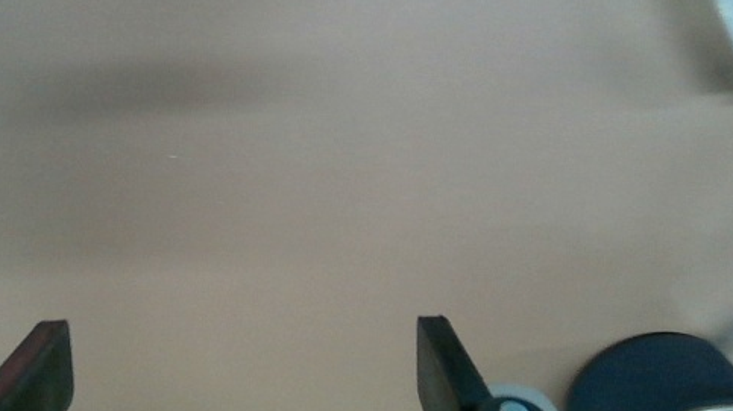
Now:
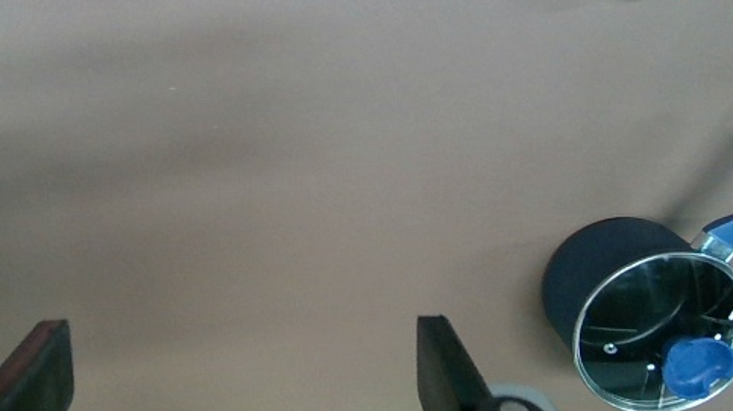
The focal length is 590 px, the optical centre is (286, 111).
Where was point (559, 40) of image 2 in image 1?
[640, 141]
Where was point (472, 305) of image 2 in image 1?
hidden
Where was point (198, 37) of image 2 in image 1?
[209, 99]
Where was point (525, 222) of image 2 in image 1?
[562, 327]
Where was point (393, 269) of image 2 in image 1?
[407, 363]
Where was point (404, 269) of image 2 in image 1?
hidden
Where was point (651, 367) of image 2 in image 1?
out of view
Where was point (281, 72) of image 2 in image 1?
[307, 148]
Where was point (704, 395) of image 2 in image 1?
out of view
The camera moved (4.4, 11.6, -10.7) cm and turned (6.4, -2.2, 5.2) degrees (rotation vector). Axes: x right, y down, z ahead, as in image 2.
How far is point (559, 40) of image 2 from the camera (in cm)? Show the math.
Same point in image 1: (640, 141)
Lens distortion: small
Without the rotation = (640, 141) rotated by (-6.4, 2.2, -5.2) degrees = (679, 175)
Parallax in y = 175 - 40 = 135 px
Pixels from centre = 175 - 111 = 64 px
Depth = (focal length * move down - pixels from centre * move ahead) / parallax = (590 * 11.6 - 64 * (-10.7)) / 135 = (6844 - (-684.8)) / 135 = 7528.8 / 135 = 55.8 cm
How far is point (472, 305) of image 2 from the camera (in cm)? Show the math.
Same point in image 1: hidden, so can't triangulate
Depth: about 62.7 cm
